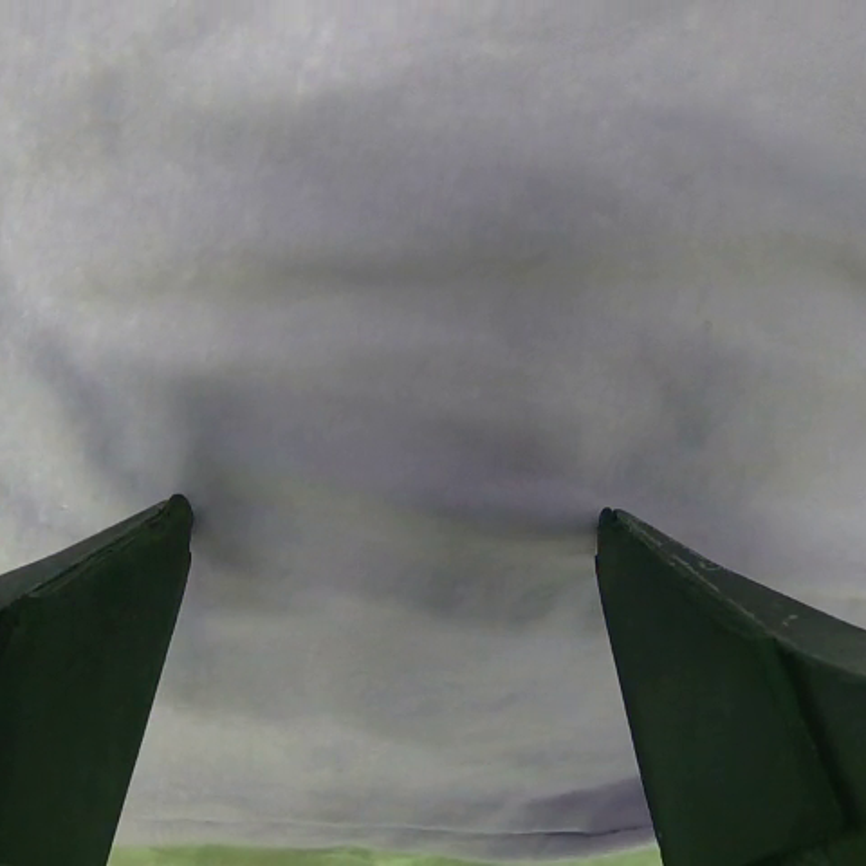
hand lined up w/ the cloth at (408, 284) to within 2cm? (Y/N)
N

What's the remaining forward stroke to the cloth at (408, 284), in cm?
approximately 2.7cm

